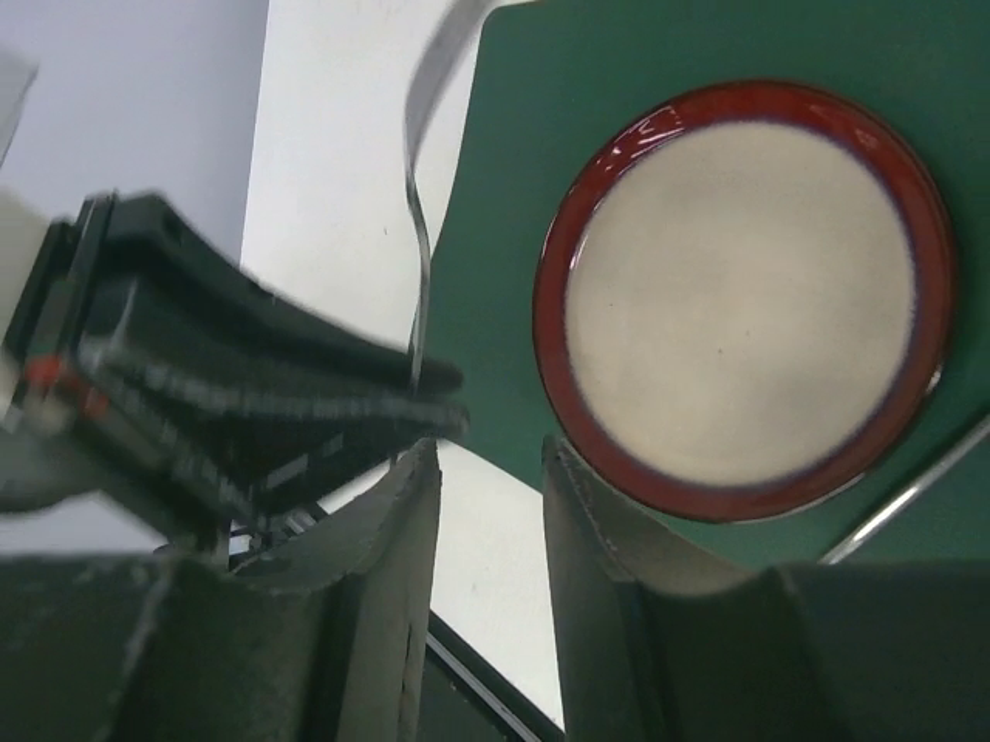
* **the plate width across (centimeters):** 20
